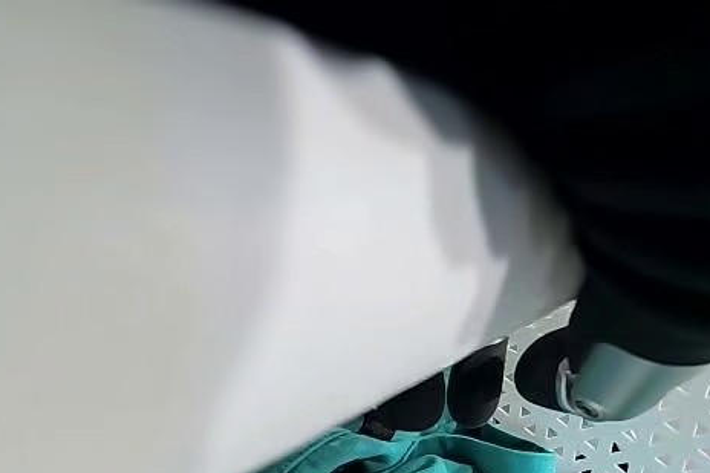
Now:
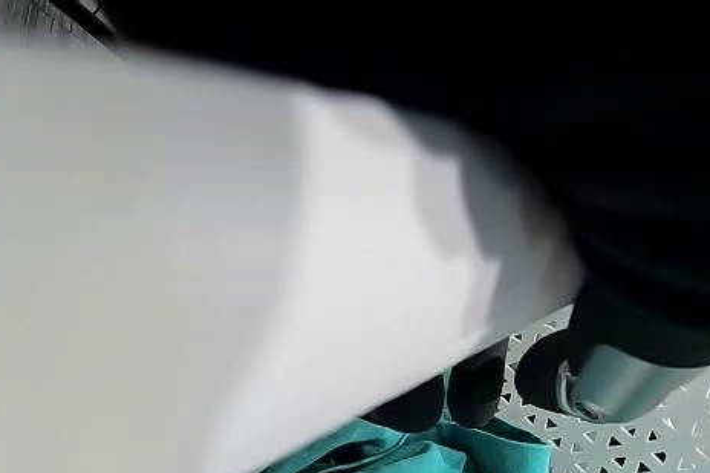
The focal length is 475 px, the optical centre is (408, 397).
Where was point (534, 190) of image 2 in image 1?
on the gripper
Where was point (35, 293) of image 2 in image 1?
out of view
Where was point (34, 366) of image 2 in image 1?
out of view
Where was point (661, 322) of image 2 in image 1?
on the gripper
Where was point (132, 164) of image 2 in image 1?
out of view
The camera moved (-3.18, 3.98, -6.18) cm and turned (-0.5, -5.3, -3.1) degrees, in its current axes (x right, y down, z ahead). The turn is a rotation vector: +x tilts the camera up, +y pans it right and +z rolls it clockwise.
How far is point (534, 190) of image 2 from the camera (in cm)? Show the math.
In image 1: it moves with the camera, so can't triangulate
Depth by eye: about 6.5 cm
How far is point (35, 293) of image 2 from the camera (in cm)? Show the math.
In image 1: out of view, so can't triangulate
Depth by eye: about 3.7 cm
